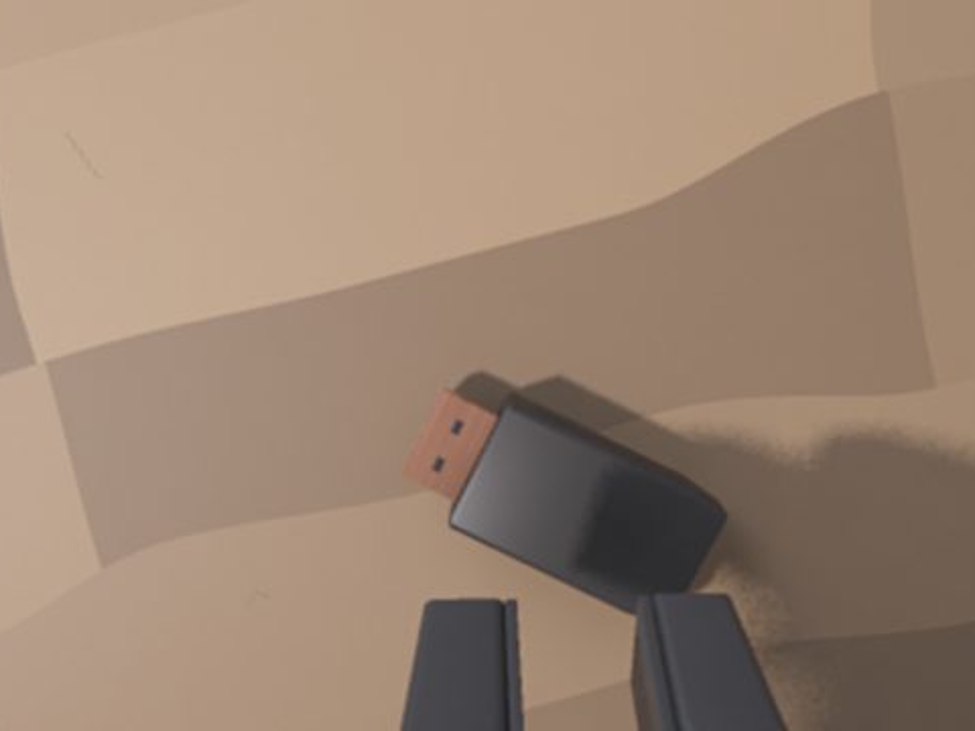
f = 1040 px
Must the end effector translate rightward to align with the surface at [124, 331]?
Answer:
no
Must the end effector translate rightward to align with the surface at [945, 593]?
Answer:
yes
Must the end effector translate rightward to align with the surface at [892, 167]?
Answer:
yes
